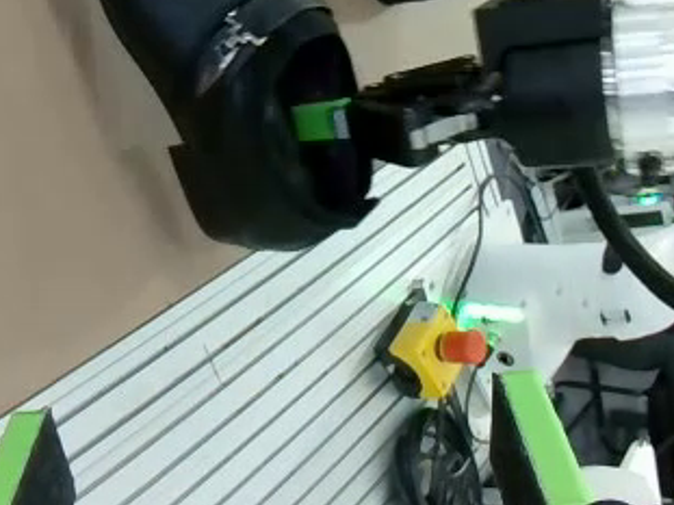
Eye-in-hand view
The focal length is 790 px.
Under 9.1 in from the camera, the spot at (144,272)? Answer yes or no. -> No.
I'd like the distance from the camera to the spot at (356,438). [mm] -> 825 mm.
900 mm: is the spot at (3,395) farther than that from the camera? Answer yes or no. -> No.
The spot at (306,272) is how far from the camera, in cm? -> Maybe 77.1 cm.
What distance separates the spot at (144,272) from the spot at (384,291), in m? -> Around 0.431 m.
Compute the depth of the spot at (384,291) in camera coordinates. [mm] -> It's 863 mm away.
